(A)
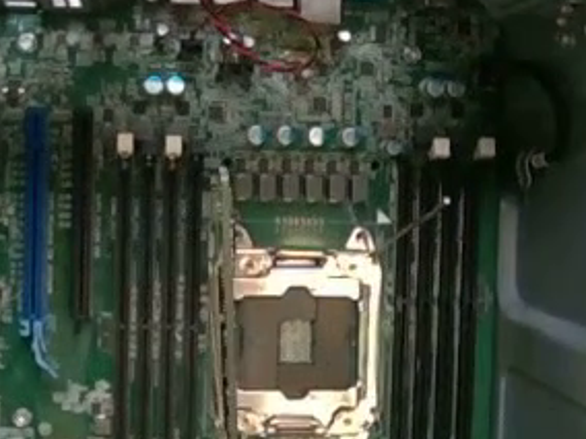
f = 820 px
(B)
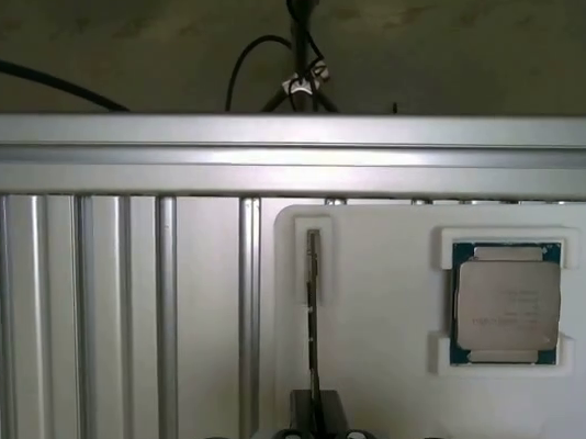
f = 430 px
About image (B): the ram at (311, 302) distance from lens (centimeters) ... 18.5
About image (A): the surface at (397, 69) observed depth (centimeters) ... 37.2
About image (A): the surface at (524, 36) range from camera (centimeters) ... 36.0
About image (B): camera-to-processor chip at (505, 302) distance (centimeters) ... 18.2
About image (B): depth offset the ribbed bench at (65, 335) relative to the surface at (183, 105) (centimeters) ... -85.3
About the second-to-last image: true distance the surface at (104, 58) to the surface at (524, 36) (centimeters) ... 18.1
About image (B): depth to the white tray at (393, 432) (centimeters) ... 19.6
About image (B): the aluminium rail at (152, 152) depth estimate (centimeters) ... 20.4
